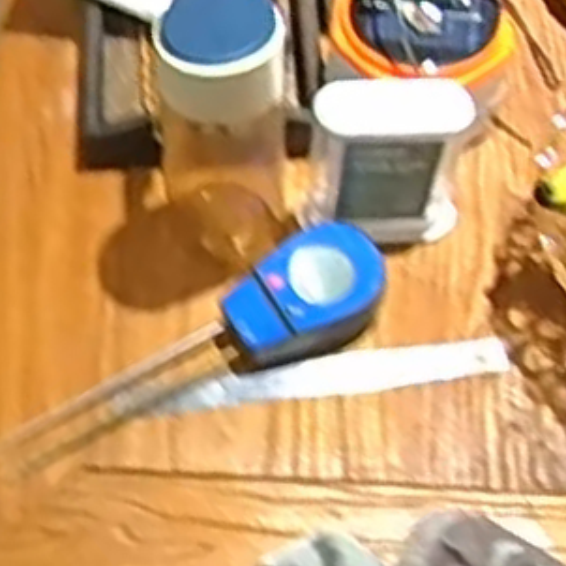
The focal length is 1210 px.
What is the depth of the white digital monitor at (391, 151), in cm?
70.0
